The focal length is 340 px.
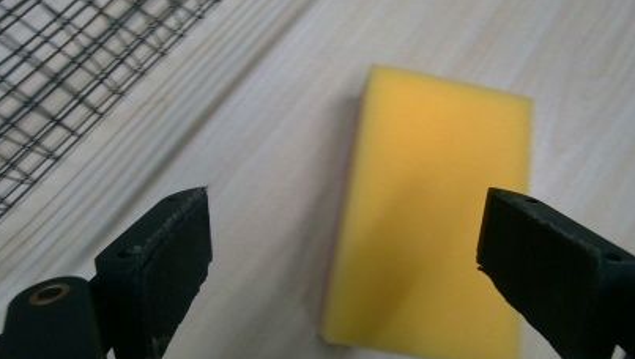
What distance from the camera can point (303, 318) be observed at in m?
0.144

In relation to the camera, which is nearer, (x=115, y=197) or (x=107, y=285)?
(x=107, y=285)

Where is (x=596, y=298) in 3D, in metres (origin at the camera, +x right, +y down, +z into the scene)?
(0.051, 0.022, 0.062)

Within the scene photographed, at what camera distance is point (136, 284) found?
0.061 m

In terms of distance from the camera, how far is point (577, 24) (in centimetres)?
19.2

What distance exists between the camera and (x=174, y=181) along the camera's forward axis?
15.0cm

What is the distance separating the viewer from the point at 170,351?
0.446ft

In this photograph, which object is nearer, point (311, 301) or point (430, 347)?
point (430, 347)

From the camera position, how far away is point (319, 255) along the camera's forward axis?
150 mm

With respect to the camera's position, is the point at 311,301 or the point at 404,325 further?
the point at 311,301

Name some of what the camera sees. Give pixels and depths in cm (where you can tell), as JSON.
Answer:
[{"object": "sponge", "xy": [440, 214], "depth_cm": 13.0}, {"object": "wire basket", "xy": [51, 65]}]

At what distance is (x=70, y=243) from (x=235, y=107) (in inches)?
3.57

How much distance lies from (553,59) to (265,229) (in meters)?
0.178

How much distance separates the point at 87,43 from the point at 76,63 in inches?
0.45

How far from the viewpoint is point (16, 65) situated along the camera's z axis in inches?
6.04

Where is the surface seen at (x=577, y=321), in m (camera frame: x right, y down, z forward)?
(0.050, 0.028, 0.066)

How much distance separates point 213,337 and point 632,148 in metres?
0.226

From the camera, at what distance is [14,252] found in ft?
0.451
